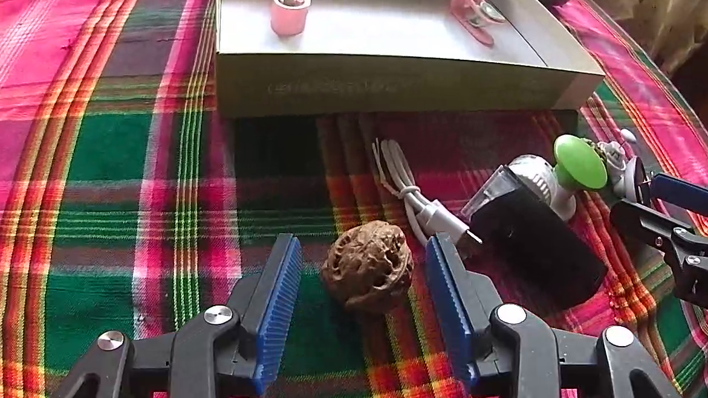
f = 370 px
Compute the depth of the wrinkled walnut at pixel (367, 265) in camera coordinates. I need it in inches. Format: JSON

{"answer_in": 4}

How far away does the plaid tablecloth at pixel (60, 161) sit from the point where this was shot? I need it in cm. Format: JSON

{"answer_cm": 12}

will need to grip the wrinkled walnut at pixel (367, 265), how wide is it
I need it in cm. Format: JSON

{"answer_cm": 3}

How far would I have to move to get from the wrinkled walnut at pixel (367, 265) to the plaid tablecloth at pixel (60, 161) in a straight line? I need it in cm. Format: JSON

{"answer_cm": 14}

